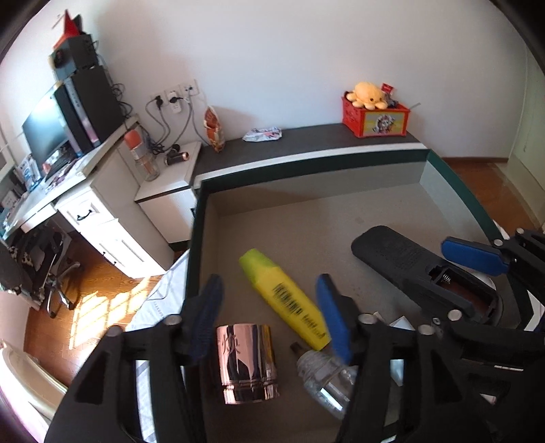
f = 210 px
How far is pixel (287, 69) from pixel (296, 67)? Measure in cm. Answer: 5.0 cm.
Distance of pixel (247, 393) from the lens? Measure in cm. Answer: 9.2 cm.
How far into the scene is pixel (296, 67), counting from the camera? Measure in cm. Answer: 81.4 cm.
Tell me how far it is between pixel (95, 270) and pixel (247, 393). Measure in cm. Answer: 167.1 cm.
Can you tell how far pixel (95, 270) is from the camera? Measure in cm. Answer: 114.8 cm.
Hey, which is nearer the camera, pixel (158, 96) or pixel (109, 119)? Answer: Pixel (109, 119).
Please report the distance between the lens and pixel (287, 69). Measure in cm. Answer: 81.8 cm.
